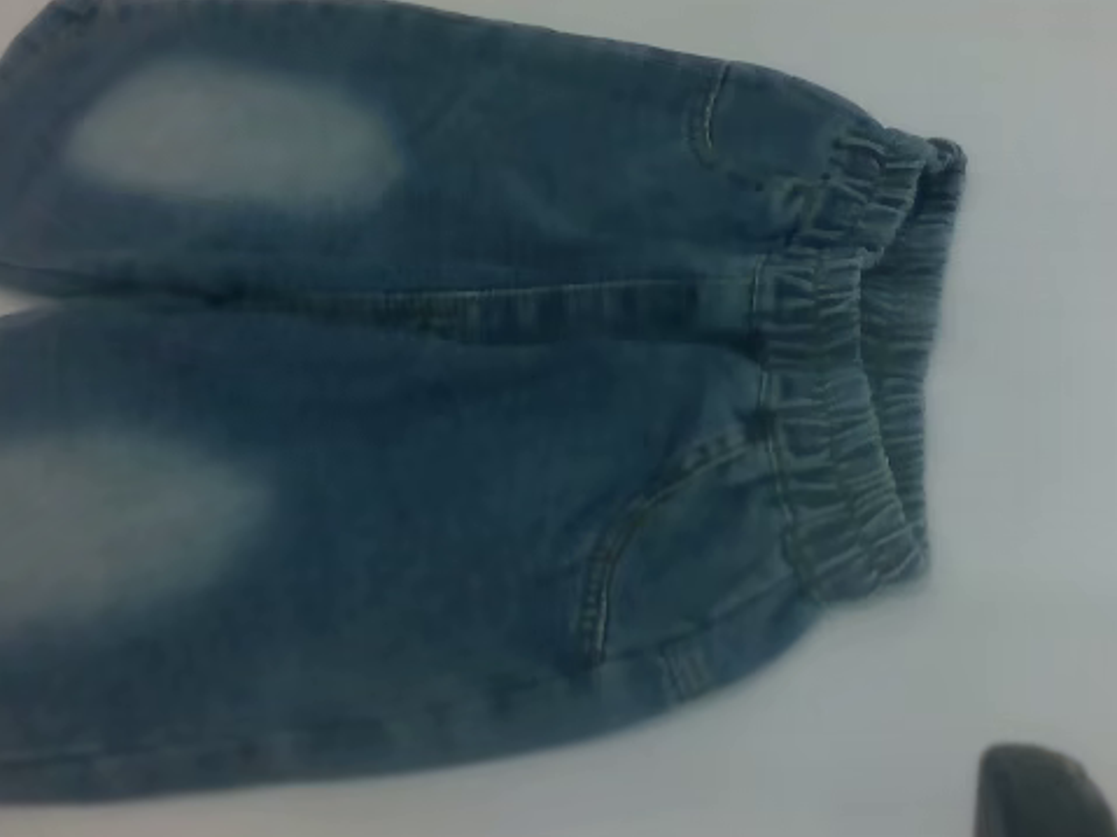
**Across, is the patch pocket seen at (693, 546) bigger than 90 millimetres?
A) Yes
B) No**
B

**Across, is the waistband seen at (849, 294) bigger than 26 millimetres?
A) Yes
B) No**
A

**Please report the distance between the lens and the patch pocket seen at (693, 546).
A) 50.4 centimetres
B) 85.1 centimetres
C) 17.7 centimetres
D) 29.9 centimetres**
A

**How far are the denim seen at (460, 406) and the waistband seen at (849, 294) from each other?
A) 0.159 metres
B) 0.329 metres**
A

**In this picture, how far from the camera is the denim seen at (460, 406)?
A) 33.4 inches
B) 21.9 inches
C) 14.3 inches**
B

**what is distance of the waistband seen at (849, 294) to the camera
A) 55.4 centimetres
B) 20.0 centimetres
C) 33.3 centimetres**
A

